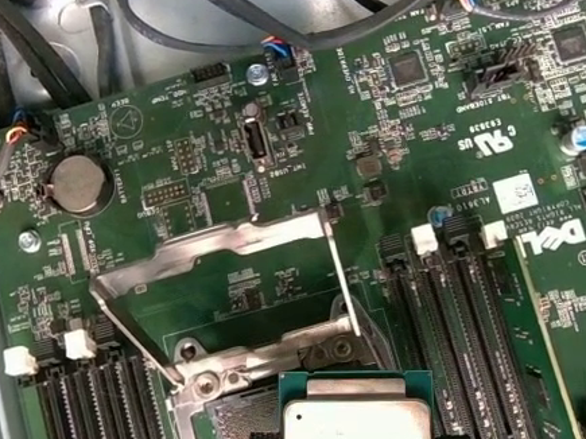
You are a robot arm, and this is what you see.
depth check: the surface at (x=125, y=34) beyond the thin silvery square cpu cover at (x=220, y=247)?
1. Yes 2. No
1
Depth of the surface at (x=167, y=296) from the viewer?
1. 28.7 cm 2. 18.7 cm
2
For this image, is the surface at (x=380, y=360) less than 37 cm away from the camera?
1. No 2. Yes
2
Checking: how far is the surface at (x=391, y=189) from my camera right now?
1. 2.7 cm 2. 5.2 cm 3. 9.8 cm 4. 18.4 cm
4
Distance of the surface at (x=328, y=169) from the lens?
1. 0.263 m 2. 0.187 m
2
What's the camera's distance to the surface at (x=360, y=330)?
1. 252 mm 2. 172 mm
2
